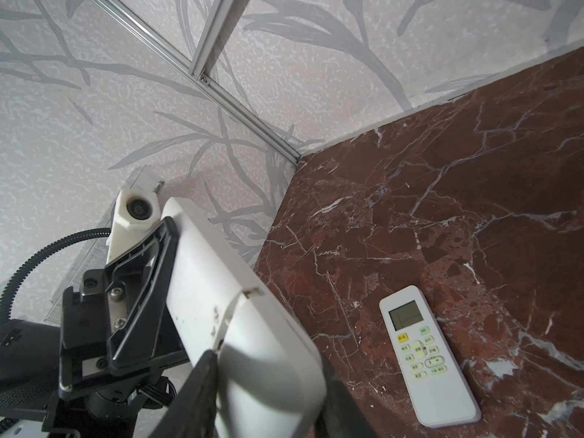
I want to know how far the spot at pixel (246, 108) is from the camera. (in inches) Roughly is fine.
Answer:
30 inches
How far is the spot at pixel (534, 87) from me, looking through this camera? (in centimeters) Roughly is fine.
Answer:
37 centimeters
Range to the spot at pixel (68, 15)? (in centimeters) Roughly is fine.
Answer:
53 centimeters
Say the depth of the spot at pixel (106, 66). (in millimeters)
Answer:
571 millimeters
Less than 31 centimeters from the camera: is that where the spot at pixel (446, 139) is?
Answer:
no
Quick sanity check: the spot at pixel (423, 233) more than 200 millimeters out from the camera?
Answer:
yes
